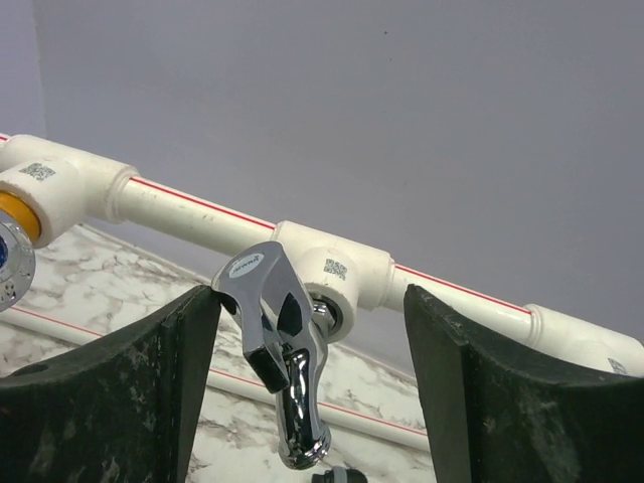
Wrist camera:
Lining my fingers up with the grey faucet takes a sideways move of 0.8 cm left.
